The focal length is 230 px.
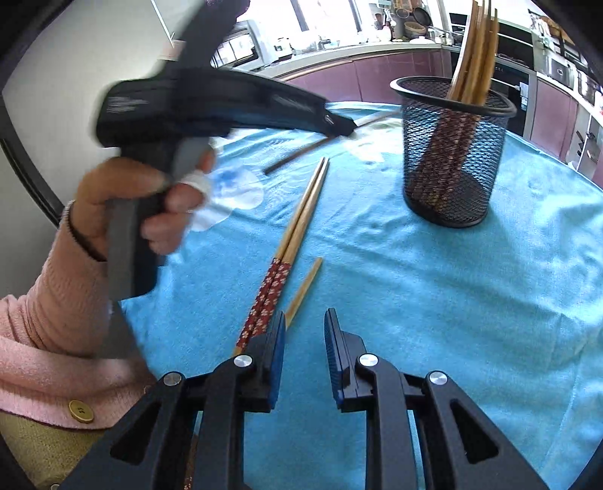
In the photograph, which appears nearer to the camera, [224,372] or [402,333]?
[224,372]

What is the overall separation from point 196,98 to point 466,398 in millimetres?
151

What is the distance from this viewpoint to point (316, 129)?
4.66 inches

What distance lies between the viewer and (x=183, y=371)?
0.14 metres

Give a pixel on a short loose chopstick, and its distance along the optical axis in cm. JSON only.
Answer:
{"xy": [305, 287], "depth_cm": 15.8}

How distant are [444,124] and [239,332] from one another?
18.8cm

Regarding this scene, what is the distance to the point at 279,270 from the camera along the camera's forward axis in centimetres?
16.6

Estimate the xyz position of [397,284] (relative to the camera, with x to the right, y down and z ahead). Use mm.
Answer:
(61, 15, 140)

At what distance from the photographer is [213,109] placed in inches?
3.00

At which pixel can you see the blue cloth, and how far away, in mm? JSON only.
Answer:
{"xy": [452, 302], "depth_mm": 120}

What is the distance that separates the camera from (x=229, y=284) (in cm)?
17.9

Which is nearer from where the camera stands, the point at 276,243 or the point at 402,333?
the point at 402,333

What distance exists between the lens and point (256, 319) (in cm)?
14.9

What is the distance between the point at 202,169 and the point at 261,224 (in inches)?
3.68

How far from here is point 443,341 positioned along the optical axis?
4.30 inches

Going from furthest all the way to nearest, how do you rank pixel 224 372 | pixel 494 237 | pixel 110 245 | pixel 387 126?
pixel 387 126, pixel 494 237, pixel 110 245, pixel 224 372

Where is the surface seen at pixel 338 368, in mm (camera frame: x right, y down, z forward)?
(13, 40, 79)

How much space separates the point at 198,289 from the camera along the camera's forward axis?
185 mm

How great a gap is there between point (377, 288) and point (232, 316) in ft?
0.34
